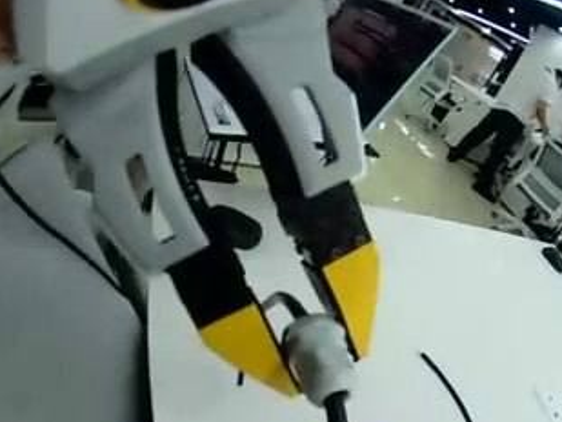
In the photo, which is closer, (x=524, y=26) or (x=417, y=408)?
(x=417, y=408)

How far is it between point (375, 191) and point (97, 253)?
2.40 m

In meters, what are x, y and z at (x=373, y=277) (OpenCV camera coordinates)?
(0.030, 0.021, 0.120)

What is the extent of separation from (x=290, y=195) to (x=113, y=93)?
0.06 metres

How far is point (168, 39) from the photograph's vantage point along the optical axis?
0.08 metres

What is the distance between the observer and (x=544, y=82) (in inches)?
106.40

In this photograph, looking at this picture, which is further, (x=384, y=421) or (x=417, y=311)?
(x=417, y=311)

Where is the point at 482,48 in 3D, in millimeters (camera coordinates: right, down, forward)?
(2704, -2459, 4589)

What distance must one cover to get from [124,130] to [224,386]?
1.087ft

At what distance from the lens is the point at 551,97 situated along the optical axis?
8.682 ft

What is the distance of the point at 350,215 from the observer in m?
0.12

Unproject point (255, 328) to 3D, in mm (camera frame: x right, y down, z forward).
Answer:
(-8, 35, 114)

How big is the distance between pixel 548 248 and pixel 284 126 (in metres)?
1.14

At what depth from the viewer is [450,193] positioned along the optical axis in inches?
119.58

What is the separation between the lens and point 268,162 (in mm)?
119

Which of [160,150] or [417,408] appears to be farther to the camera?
[417,408]

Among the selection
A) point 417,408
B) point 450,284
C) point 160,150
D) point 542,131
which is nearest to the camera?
point 160,150

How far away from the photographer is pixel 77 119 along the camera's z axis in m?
0.09

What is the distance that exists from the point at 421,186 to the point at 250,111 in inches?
119.43

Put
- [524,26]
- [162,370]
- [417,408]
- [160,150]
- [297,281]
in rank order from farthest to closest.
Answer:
[524,26], [297,281], [417,408], [162,370], [160,150]

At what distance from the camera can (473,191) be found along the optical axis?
10.824 feet

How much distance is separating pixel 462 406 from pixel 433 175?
10.016 ft

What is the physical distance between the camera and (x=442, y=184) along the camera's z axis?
10.288ft
